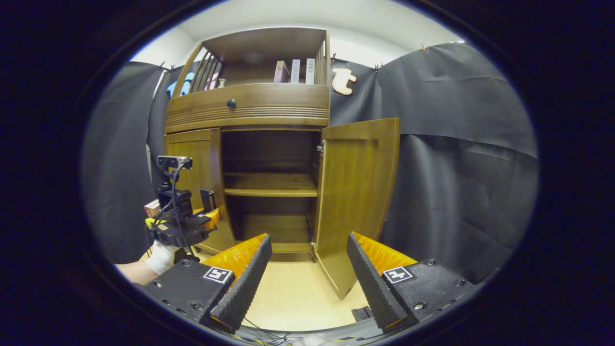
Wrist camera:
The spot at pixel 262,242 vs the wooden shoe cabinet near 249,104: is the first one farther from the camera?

No.

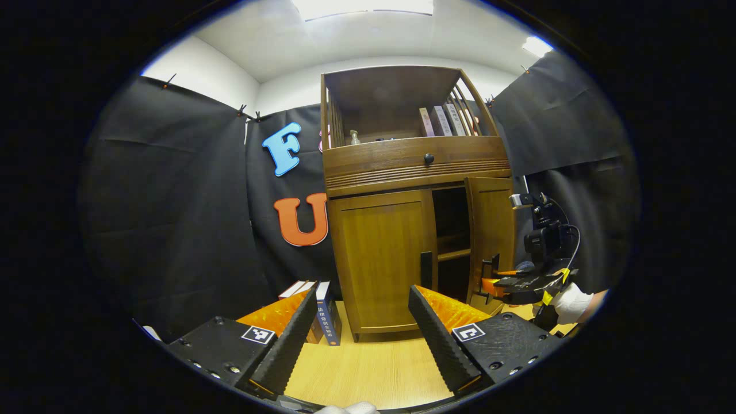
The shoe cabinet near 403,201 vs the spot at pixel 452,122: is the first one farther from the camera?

No.

